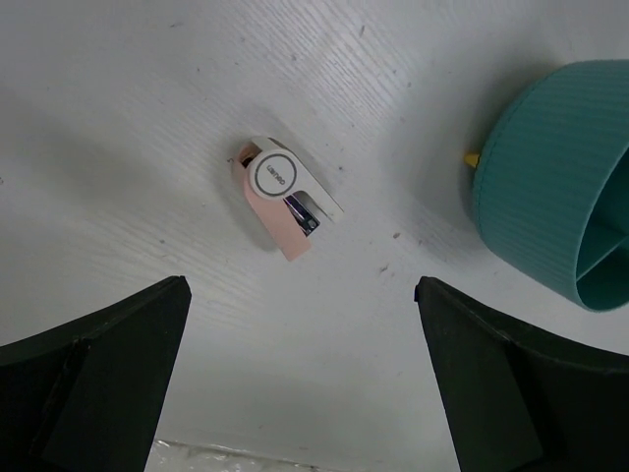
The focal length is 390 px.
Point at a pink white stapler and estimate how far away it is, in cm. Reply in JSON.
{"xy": [269, 172], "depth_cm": 18.0}
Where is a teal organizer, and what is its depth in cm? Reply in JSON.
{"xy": [551, 179], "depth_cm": 20.3}
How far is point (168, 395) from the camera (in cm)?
24.3
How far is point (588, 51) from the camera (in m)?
0.27
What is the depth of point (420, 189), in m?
0.26
